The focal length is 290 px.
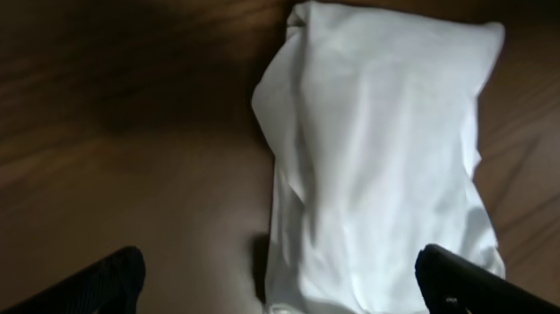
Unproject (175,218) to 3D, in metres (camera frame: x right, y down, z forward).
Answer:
(-0.074, 0.044, 0.207)

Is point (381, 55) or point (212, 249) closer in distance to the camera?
point (381, 55)

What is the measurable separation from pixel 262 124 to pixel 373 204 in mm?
93

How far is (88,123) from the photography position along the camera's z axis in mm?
195

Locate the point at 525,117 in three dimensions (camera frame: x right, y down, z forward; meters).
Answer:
(0.229, -0.037, 0.267)

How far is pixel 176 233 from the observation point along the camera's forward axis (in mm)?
207

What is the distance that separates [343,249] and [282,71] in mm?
122

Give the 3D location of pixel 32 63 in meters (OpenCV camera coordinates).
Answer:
(-0.161, -0.061, 0.189)

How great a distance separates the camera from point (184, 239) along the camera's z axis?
208 mm

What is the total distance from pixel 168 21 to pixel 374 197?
0.183 metres

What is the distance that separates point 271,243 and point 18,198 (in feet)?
0.559

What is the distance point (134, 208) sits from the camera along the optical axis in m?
0.201

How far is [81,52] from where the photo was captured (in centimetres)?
19.4

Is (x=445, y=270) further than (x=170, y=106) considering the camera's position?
No

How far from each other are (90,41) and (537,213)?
0.400 metres

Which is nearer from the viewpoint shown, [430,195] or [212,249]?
[430,195]

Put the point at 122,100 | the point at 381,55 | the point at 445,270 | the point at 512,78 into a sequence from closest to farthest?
the point at 445,270 < the point at 381,55 < the point at 122,100 < the point at 512,78

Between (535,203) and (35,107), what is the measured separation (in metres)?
0.416

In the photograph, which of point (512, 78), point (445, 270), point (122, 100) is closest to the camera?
point (445, 270)

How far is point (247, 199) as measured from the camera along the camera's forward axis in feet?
0.712

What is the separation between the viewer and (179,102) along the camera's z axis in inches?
8.14

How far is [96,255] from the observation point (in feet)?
0.645

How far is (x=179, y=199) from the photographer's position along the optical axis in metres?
0.207
